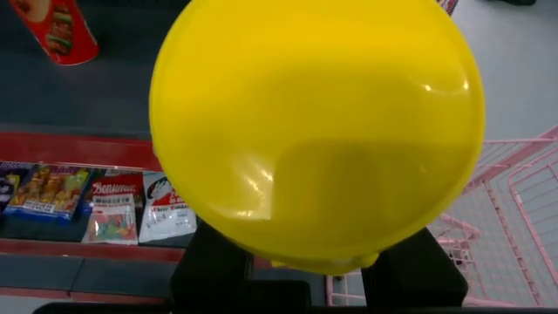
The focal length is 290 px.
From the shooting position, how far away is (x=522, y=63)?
6.516 ft

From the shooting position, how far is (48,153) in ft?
1.151

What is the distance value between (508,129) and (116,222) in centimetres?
195.9

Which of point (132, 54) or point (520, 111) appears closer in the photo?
point (132, 54)

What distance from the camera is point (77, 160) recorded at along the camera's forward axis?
0.353m

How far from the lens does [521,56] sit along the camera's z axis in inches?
79.95

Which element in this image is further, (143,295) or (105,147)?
(143,295)

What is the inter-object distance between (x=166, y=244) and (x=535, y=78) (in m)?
2.413

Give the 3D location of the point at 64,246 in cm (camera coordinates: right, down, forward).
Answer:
(-50.1, 19.9, 68.3)

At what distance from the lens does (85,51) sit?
0.412 metres

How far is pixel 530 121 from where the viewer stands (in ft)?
5.514

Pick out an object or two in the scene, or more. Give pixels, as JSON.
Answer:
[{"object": "held can", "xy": [315, 122]}, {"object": "pink cart", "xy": [523, 209]}]

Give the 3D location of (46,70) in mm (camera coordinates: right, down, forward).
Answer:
(-327, -129, 410)

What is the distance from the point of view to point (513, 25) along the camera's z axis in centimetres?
224.1

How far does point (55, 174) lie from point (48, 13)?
0.527 m

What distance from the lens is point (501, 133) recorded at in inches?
63.78

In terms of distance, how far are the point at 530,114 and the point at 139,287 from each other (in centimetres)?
220.2

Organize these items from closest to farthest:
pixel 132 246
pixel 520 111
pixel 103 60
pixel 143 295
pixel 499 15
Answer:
pixel 103 60
pixel 132 246
pixel 143 295
pixel 520 111
pixel 499 15
